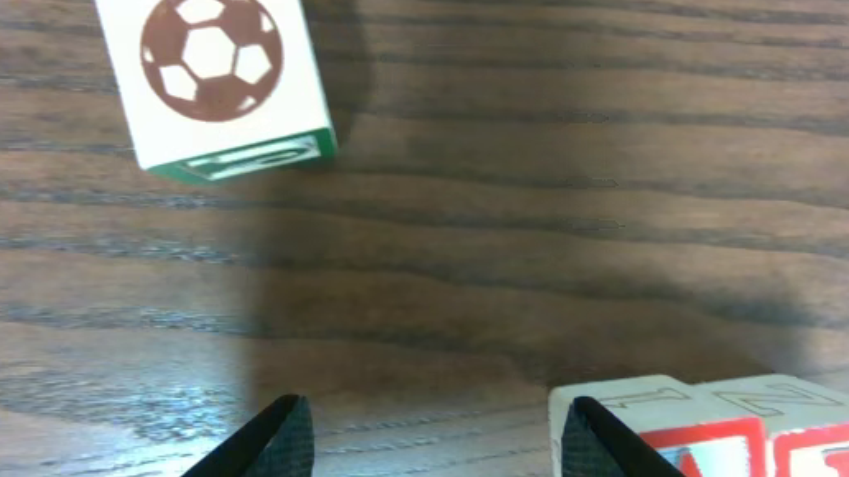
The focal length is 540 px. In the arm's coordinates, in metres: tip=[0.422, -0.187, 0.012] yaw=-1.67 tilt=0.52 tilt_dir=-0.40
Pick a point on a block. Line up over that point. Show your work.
Block: pixel (201, 12)
Where the gripper would land: (413, 394)
Error right in the picture ≈ -0.038 m
Error up in the picture ≈ 0.067 m
Picture right, in the arm's axes = (cos(yaw), sin(yaw)) = (cos(-1.67), sin(-1.67)) = (-0.099, -0.995)
Picture up, in the arm's axes = (-sin(yaw), cos(yaw)) = (0.995, -0.099)
Move = error right × picture right + error up × picture up = -0.038 × (-0.099, -0.995) + 0.067 × (0.995, -0.099) = (0.070, 0.031) m
Target = tip + move = (0.422, -0.187) + (0.070, 0.031) = (0.492, -0.156) m
Length of the move = √(0.070² + 0.031²) = 0.077 m
Already lined up (within 0.02 m)? 0.077 ≥ 0.02, so no
